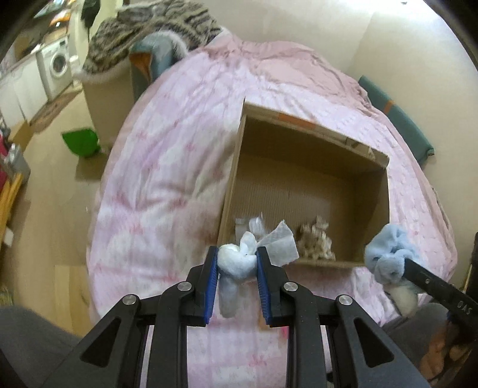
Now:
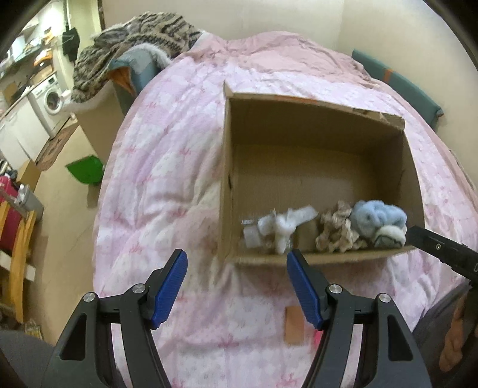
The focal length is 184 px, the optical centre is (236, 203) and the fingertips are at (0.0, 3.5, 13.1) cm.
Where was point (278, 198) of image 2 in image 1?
[268, 204]
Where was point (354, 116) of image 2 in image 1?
[345, 149]
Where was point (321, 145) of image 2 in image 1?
[312, 166]
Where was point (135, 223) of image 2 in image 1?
[136, 205]
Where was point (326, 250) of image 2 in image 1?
[302, 255]
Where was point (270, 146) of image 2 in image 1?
[268, 159]
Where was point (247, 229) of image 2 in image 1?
[238, 227]
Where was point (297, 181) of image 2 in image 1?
[286, 193]
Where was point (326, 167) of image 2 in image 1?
[312, 186]
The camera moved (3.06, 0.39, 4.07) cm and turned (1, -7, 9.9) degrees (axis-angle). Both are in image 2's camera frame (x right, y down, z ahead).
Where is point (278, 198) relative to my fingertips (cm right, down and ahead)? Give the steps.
Match in image 1: (268, 204)
Lens distortion: too large to triangulate
Estimated depth ≈ 27.0 cm
Right of the camera = (x - centre x) * depth / focal length = (278 - 236) * 27.0 / 184 = 6.2 cm
Down from the camera = (y - centre y) * depth / focal length = (198 - 203) * 27.0 / 184 = -0.7 cm
Offset = (right, down, depth) - fingertips = (6.2, -0.7, 27.0) - (0.0, 3.5, 13.1) = (6.2, -4.2, 13.9) cm
Between the fingers? no
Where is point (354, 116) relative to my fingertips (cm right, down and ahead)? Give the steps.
Match in image 1: (345, 149)
Lens distortion: too large to triangulate
Estimated depth ≈ 19.4 cm
Right of the camera ≈ 16.1 cm
Down from the camera ≈ -11.9 cm
Offset = (right, down, depth) - fingertips = (16.1, -11.9, 19.4) - (0.0, 3.5, 13.1) = (16.1, -15.4, 6.3) cm
Between the fingers? no
